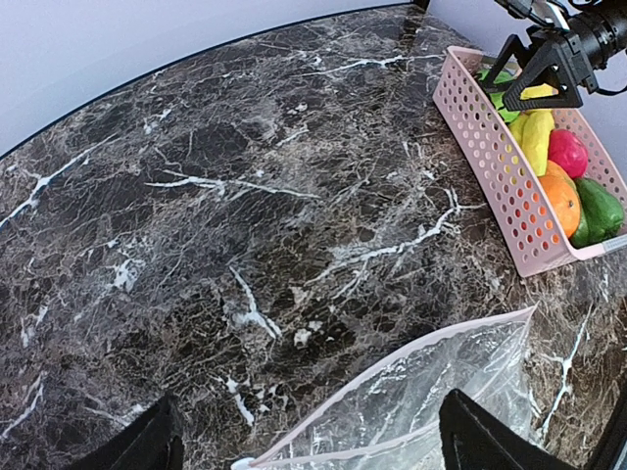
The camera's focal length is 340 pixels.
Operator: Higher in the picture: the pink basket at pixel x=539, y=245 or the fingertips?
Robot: the pink basket at pixel x=539, y=245
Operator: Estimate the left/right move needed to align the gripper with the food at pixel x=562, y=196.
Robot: 247 millimeters right
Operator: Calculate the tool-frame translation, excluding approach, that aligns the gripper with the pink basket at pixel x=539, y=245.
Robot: 220 millimeters right; 29 millimeters down
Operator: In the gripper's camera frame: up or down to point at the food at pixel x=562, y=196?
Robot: up
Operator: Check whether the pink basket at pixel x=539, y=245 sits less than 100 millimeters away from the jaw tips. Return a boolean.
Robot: false
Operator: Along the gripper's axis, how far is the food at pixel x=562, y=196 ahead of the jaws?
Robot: approx. 192 millimeters
